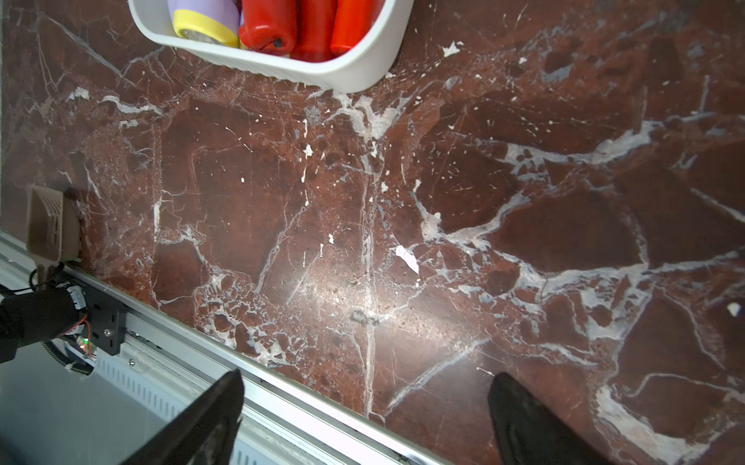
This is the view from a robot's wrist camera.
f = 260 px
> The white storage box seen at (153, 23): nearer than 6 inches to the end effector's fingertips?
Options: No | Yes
No
